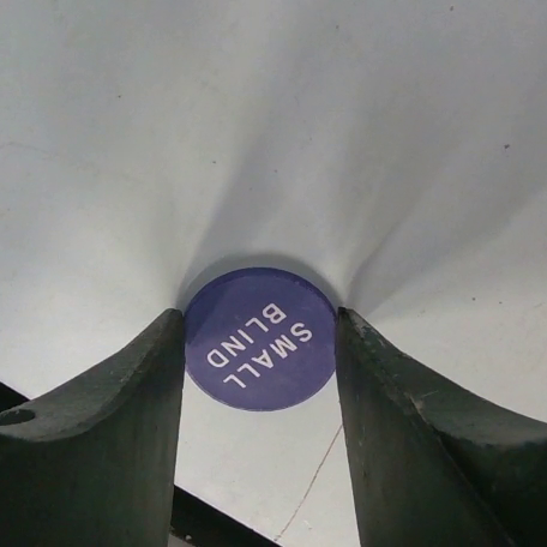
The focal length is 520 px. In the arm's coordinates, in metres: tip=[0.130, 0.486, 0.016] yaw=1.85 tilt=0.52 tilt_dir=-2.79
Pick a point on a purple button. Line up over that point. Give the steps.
Purple button: at (260, 361)
Where the gripper would land: (261, 320)
Error right in the image ~ 0.000 m
Error up in the image ~ -0.012 m
Image right, in the arm's axes = (cos(yaw), sin(yaw)) = (cos(1.85), sin(1.85)) = (-0.276, 0.961)
Image up, in the arm's axes = (-sin(yaw), cos(yaw)) = (-0.961, -0.276)
Move = error right * image right + error up * image up = 0.000 * (-0.276, 0.961) + (-0.012) * (-0.961, -0.276) = (0.012, 0.003) m
Goal = tip + move = (0.130, 0.486) + (0.012, 0.003) = (0.142, 0.489) m
Distance to move = sqrt(0.012**2 + 0.003**2) = 0.012 m
Lined up already (within 0.02 m)? 0.012 < 0.02, so yes
